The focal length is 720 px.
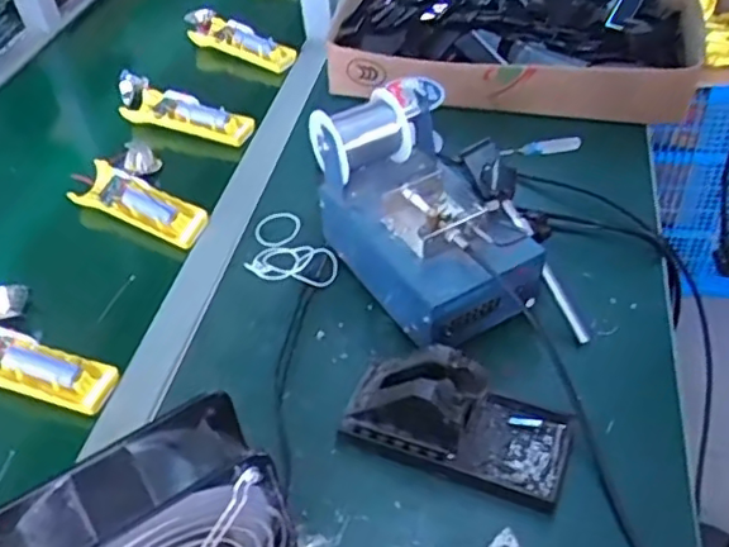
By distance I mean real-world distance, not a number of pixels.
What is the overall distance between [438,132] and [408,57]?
0.090 meters

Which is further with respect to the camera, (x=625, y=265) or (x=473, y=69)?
(x=473, y=69)

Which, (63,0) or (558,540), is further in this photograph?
(63,0)

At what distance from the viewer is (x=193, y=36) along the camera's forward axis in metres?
0.989

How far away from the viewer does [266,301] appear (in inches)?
25.09

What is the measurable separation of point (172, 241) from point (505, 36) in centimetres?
46.0

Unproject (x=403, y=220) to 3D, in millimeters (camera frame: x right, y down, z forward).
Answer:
(32, -44, 599)

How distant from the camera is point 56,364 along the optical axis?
57.6 centimetres

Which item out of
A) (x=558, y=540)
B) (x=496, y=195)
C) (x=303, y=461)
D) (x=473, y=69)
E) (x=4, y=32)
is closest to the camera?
(x=558, y=540)

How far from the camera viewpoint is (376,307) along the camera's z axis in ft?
2.060

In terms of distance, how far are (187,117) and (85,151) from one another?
414mm

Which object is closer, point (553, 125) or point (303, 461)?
point (303, 461)

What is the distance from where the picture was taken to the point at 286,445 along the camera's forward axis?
1.761 feet

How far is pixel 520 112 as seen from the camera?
33.01 inches

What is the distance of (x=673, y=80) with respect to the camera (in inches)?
30.26

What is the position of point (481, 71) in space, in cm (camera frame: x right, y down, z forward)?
(13.0, -22.4, 79.9)

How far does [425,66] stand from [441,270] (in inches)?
13.01

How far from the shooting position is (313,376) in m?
0.582

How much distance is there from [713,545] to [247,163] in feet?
3.228

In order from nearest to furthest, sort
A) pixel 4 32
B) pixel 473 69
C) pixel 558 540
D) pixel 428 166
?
1. pixel 558 540
2. pixel 428 166
3. pixel 473 69
4. pixel 4 32

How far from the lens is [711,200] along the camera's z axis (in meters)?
1.475

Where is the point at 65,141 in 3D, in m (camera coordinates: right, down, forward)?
(-0.473, -0.209, 1.136)

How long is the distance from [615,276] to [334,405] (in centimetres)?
28.1
